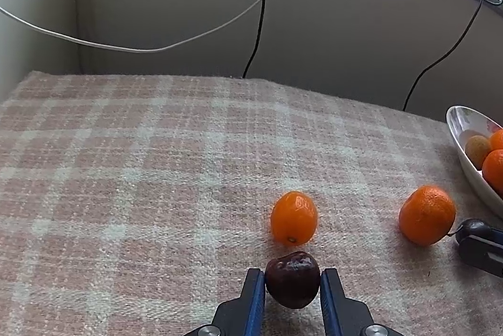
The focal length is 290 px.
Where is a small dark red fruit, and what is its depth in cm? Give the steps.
Location: (291, 288)
Edge pixels: (285, 255), (302, 308)
Apparent size = sqrt((302 - 285)^2 + (308 - 255)^2) = 56 px
Physical size: about 2.4 cm
Depth = focal length * physical size / apparent size = 290 * 2.4 / 56 = 12.4 cm
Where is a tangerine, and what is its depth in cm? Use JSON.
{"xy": [426, 214], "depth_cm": 15.5}
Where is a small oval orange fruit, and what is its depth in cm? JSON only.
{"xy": [293, 217], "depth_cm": 14.2}
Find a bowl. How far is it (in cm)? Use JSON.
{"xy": [464, 123], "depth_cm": 27.0}
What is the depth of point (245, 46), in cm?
32.9
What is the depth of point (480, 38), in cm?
34.6
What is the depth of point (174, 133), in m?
0.180
